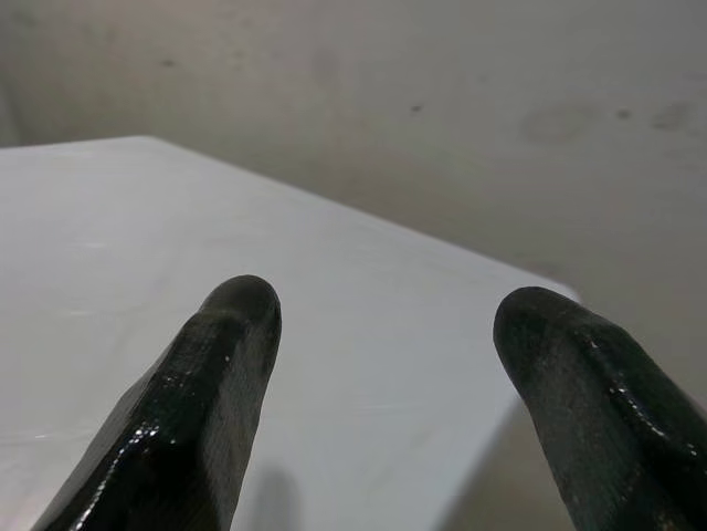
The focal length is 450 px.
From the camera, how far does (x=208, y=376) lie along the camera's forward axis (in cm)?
6.3

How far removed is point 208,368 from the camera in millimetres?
64

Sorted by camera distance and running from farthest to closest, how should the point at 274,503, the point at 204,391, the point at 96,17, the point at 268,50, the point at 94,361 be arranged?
the point at 96,17, the point at 268,50, the point at 94,361, the point at 274,503, the point at 204,391

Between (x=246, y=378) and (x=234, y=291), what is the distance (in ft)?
0.072

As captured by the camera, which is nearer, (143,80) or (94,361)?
(94,361)

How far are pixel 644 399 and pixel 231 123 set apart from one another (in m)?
0.876

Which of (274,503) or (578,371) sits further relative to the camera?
(274,503)

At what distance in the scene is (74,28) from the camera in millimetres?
1036

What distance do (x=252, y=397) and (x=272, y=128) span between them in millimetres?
787

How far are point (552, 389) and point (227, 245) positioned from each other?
1.195 feet

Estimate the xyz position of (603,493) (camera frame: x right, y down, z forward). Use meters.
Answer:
(0.037, 0.033, 0.066)

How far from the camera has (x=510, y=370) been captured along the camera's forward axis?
0.097 meters

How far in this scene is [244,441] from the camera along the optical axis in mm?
79

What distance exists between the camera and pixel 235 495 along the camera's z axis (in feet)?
0.250

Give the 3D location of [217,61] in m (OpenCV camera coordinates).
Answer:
(-0.254, -0.381, 0.815)

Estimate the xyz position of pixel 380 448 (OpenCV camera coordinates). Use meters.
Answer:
(0.012, 0.086, 0.214)

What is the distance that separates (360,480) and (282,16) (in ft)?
2.537

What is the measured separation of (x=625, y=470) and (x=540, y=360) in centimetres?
2.5

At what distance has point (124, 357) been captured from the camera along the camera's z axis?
265 millimetres

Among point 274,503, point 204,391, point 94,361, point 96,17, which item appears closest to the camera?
point 204,391

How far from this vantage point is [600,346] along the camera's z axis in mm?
71

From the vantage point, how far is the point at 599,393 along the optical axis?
0.066 m

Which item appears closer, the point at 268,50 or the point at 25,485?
the point at 25,485
